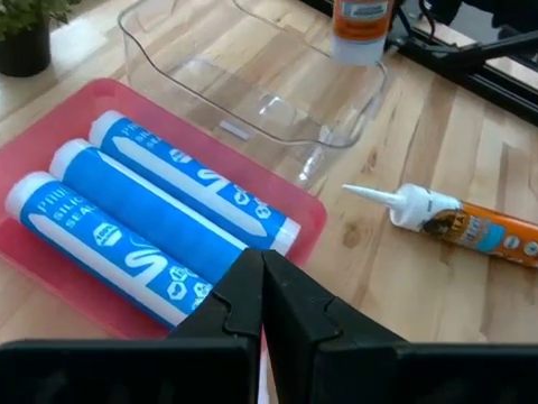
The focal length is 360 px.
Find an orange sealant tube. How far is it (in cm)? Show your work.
Position in the image: (428, 212)
Endpoints: (461, 245), (474, 205)
Size in the image = sqrt((474 - 461)**2 + (245 - 205)**2) = 42 px
Actual size ~ 4.6 cm
Distance = focal length * actual size / size in the image = 360 * 4.6 / 42 = 39.4 cm
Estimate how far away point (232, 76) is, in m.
0.503
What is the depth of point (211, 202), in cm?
32.7
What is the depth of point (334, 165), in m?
0.454
